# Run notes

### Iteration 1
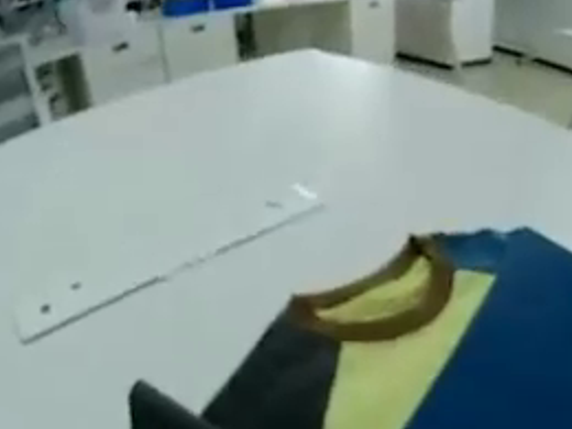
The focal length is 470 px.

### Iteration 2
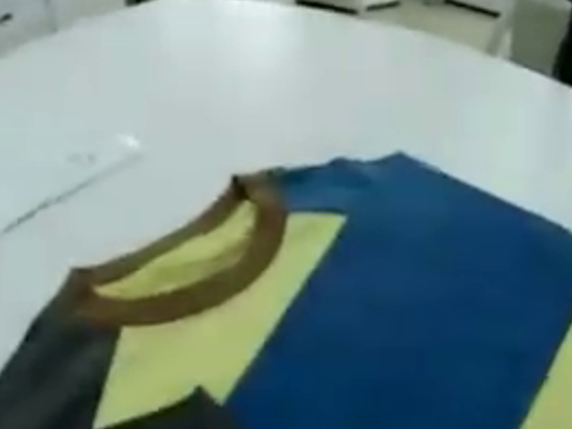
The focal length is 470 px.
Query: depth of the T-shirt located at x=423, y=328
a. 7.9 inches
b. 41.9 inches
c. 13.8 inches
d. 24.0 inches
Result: a. 7.9 inches
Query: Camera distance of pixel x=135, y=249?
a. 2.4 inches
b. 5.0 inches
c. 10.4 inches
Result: c. 10.4 inches
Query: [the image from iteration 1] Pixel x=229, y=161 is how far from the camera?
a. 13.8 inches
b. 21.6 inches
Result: b. 21.6 inches
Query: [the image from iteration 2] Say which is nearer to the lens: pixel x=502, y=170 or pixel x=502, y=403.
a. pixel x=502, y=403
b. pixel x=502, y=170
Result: a. pixel x=502, y=403
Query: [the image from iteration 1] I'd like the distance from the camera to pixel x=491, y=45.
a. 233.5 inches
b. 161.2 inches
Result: b. 161.2 inches
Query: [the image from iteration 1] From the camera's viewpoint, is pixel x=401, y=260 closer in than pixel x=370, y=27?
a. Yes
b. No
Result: a. Yes
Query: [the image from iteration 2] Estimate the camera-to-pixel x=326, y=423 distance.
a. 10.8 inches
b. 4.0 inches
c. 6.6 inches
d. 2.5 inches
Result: c. 6.6 inches
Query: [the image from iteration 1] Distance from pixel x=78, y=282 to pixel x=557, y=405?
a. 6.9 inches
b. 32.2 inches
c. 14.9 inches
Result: c. 14.9 inches
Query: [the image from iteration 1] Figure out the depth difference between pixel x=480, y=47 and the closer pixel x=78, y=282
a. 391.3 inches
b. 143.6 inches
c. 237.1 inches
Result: b. 143.6 inches
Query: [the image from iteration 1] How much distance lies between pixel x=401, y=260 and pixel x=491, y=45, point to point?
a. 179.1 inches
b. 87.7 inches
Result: a. 179.1 inches
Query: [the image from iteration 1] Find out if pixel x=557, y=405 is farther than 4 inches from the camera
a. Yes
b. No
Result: a. Yes
